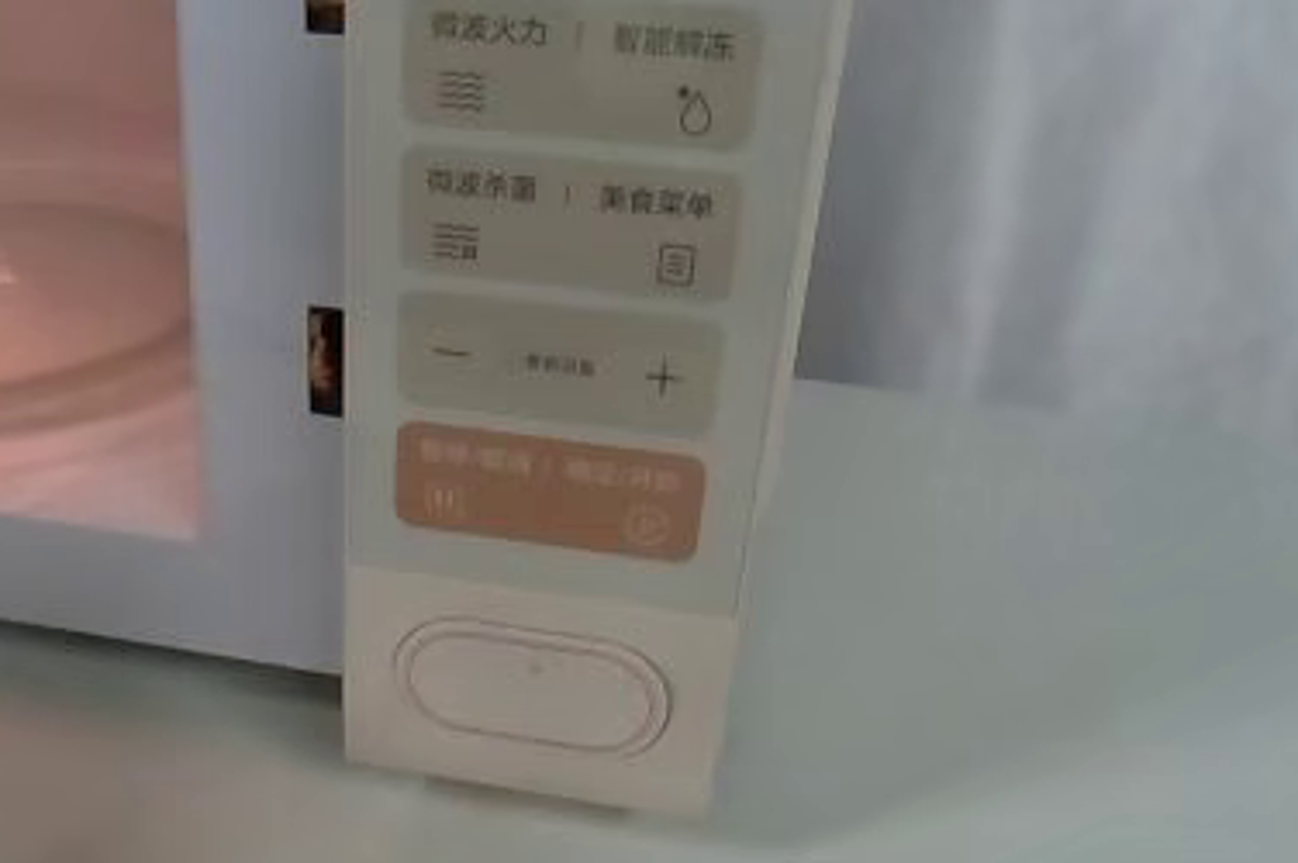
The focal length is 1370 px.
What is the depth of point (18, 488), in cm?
33.6
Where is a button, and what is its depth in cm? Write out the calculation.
Pixel: (478, 678)
Endpoints: (399, 666), (669, 707)
Size in the image = √((669 - 399)² + (707 - 666)²) = 273 px
Actual size ≈ 5.6 cm
Depth = focal length · actual size / size in the image = 1370 · 5.6 / 273 = 28.1 cm
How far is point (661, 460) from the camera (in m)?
0.251
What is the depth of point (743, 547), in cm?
25.6
